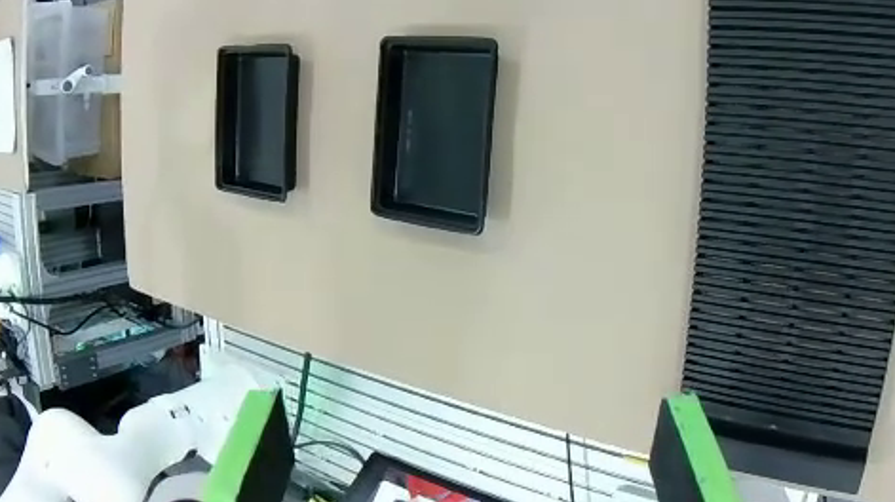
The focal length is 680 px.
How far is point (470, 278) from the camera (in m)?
0.70
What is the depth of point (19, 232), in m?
1.73
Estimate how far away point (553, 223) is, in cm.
64.4
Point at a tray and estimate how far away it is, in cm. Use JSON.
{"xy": [434, 78], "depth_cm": 69.5}
